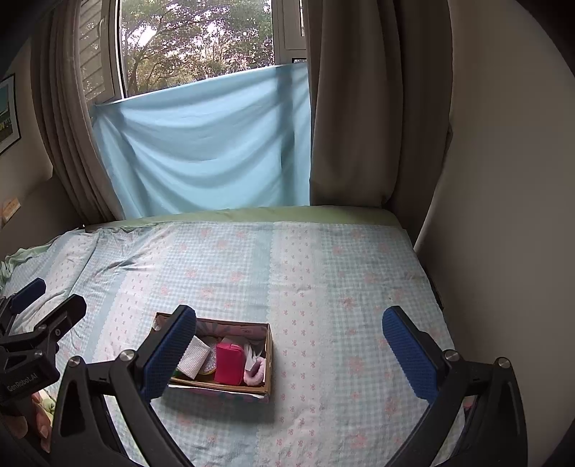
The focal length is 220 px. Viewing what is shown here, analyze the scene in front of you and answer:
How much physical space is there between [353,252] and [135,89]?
4.495 ft

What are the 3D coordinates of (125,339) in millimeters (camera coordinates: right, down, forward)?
(-522, 306, 520)

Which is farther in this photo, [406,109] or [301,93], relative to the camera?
[301,93]

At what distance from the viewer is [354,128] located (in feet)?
2.276

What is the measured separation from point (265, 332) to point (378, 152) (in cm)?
71.2

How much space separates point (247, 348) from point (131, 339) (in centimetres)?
40.2

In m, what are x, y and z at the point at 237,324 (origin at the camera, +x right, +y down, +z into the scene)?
(-0.120, 0.192, 0.495)

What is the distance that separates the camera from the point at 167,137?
914mm

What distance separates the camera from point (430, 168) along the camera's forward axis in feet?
2.303

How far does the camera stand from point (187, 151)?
0.976 metres

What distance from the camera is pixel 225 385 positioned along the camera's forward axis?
15.70 inches

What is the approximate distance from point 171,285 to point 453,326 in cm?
105.9

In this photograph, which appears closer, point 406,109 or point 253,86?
point 406,109

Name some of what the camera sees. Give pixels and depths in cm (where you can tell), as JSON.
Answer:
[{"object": "wall", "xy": [503, 216]}, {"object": "white folded cloth", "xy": [194, 357], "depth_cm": 44.8}, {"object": "pale pink scrunchie", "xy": [256, 372], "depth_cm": 44.7}, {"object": "shallow cardboard box", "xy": [268, 354], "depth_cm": 43.2}, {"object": "magenta pouch", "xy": [228, 363], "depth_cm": 44.7}]

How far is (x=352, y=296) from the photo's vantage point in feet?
2.049

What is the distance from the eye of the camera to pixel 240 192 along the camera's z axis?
115.2 centimetres

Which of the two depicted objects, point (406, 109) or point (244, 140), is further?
point (244, 140)

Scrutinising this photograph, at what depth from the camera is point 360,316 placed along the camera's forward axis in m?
0.574
